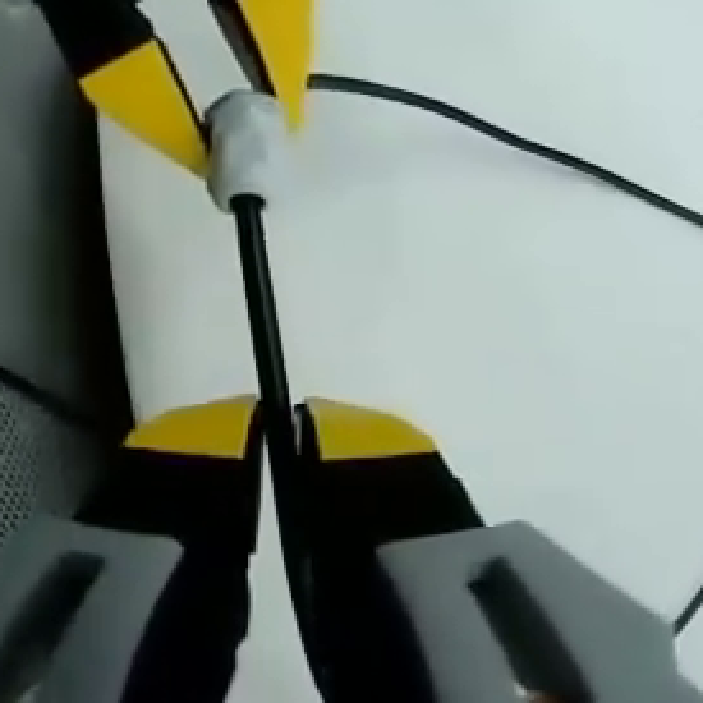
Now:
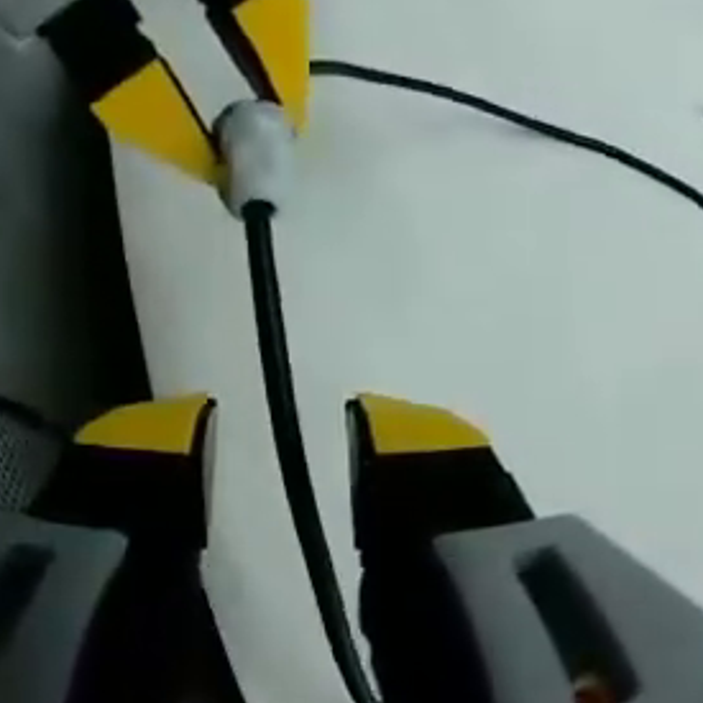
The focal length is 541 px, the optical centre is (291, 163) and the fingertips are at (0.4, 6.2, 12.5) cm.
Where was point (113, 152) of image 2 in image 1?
[100, 130]
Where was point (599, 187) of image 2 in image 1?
[588, 201]
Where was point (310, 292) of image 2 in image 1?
[294, 285]
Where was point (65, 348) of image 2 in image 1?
[49, 320]
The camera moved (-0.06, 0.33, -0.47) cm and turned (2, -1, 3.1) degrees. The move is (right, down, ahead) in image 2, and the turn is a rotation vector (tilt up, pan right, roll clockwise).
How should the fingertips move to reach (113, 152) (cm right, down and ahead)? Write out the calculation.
In image 1: (100, 130)
Lens distortion: small
Corrected for the turn = (100, 130) rotated by (-2, 1, -3.1) degrees = (110, 159)
Parallax in y = 159 − 152 = 7 px, too small to triangulate
Depth by eye ≈ 26.5 cm
Right of the camera ≈ -9.0 cm
Down from the camera ≈ -0.6 cm
Offset = (right, down, depth) − fingertips = (-9.0, -0.6, 26.5) − (0.4, 6.2, 12.5) = (-9.4, -6.8, 14.0) cm
Is that point where the fingertips would close? no
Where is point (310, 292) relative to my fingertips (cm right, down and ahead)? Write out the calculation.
In image 1: (294, 285)
Lens distortion: too large to triangulate
Depth by eye ≈ 23.4 cm
Right of the camera = (x − centre x) × depth / focal length = (310 − 291) × 23.4 / 541 = 0.8 cm
Down from the camera = (y − centre y) × depth / focal length = (292 − 163) × 23.4 / 541 = 5.6 cm
Offset = (right, down, depth) − fingertips = (0.8, 5.6, 23.4) − (0.4, 6.2, 12.5) = (0.4, -0.6, 10.9) cm
Is that point where the fingertips would close? no
